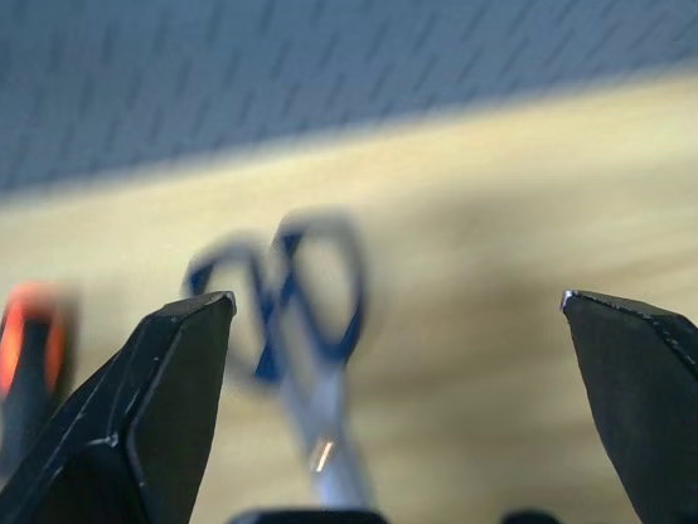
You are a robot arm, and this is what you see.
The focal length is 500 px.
| range delta the spot at pixel column 367, row 306 minus the spot at pixel column 120, row 465 | 16.6 centimeters. |
| lens-to-spot at pixel column 343, row 120 distance | 28.0 centimeters. |
| real distance the spot at pixel column 343, row 120 to the spot at pixel column 22, row 347 | 19.4 centimeters. |
| camera-to-spot at pixel column 22, row 347 distance | 22.0 centimeters. |
| estimated depth of the spot at pixel column 369, row 296 | 23.0 centimeters. |
| estimated depth of the spot at pixel column 158, row 374 | 7.0 centimeters. |
| distance camera to the spot at pixel column 47, row 122 | 26.1 centimeters. |
